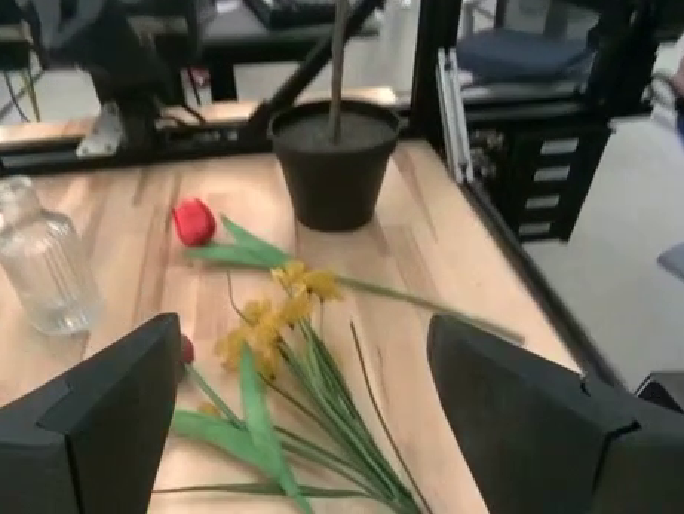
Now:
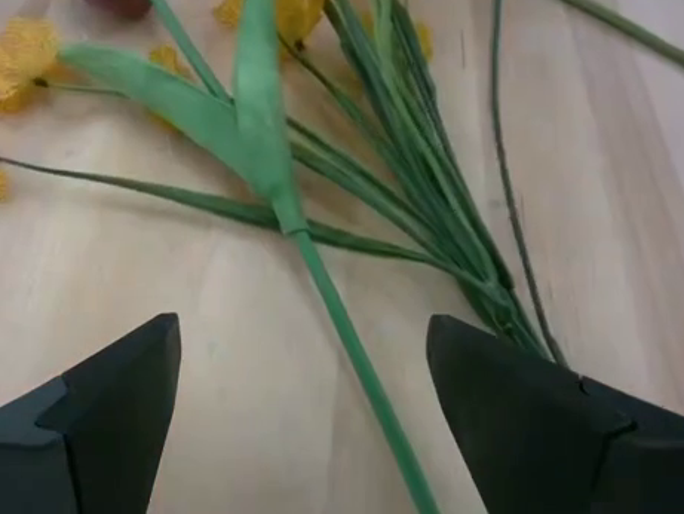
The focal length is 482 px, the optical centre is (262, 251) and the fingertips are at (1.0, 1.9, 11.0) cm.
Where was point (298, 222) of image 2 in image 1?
[295, 489]
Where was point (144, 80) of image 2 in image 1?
[200, 427]
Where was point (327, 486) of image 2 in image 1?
out of view
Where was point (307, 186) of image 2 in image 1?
[295, 462]
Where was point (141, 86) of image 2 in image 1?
[198, 431]
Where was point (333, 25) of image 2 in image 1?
[286, 365]
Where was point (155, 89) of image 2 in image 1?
[206, 431]
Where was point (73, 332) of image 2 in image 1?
out of view
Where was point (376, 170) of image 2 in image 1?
[329, 446]
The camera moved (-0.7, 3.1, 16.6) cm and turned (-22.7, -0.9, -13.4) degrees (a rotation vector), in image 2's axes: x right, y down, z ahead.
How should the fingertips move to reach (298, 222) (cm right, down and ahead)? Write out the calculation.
Match in image 1: (295, 489)
Lens distortion: small
Without the rotation = (295, 489) rotated by (22.7, 0.9, 13.4) degrees = (270, 285)
Shift in y = 285 - 222 = 63 px
Pixels from centre = 285 - 251 = 34 px
Depth = (focal length · move down - pixels from centre · move ahead) / shift = (482 · 3.1 - 34 · 16.6) / 63 = (1494.2 - 564.4) / 63 = 929.8 / 63 = 14.8 cm
Right of the camera = (x - centre x) · depth / focal length = (298 - 262) · 14.8 / 482 = 1.1 cm
Down from the camera = (y - centre y) · depth / focal length = (222 - 251) · 14.8 / 482 = -0.9 cm
From the fingertips = (right, down, depth) - fingertips = (1.1, -0.9, 14.8) - (1.0, 1.9, 11.0) = (0.1, -2.8, 3.8) cm
Between the fingers? no
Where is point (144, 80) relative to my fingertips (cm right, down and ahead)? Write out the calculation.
Match in image 1: (200, 427)
Lens distortion: small
Without the rotation = (200, 427) rotated by (22.7, 0.9, 13.4) degrees = (196, 213)
Shift in y = 213 - 80 = 133 px
Pixels from centre = 213 - 251 = -38 px
Depth = (focal length · move down - pixels from centre · move ahead) / shift = (482 · 3.1 - (-38) · 16.6) / 133 = (1494.2 - (-630.8)) / 133 = 2125 / 133 = 16.0 cm
Right of the camera = (x - centre x) · depth / focal length = (144 - 262) · 16.0 / 482 = -3.9 cm
Down from the camera = (y - centre y) · depth / focal length = (80 - 251) · 16.0 / 482 = -5.7 cm
From the fingertips = (right, down, depth) - fingertips = (-3.9, -5.7, 16.0) - (1.0, 1.9, 11.0) = (-4.9, -7.6, 5.0) cm
Between the fingers? no
